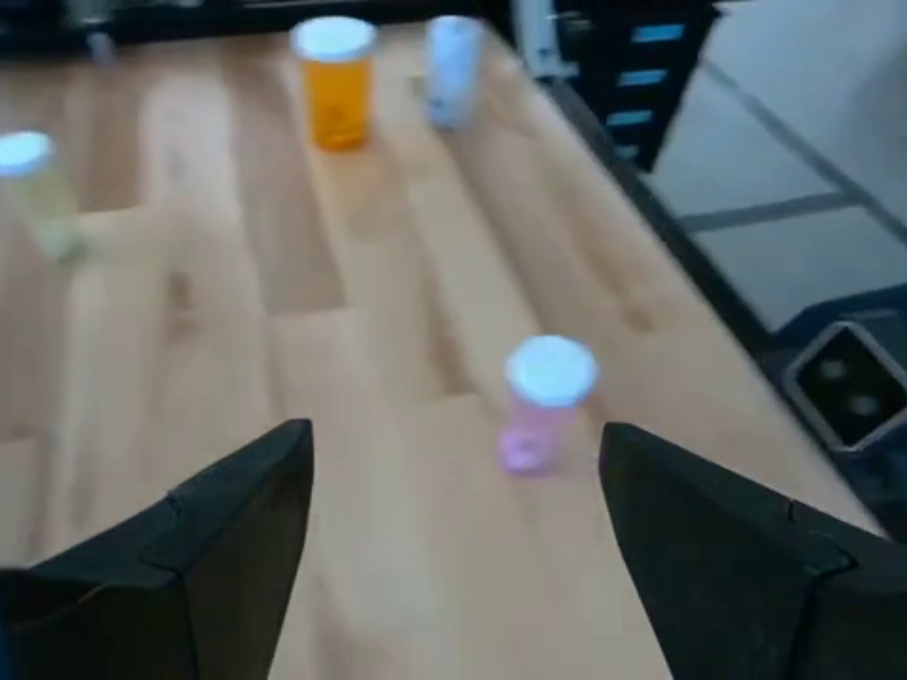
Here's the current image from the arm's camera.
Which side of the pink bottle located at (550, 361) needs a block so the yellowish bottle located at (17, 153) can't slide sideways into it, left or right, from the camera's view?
left
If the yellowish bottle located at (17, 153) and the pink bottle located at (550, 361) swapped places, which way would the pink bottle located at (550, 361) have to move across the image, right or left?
left
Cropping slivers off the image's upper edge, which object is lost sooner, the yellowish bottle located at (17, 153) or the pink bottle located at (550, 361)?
the yellowish bottle
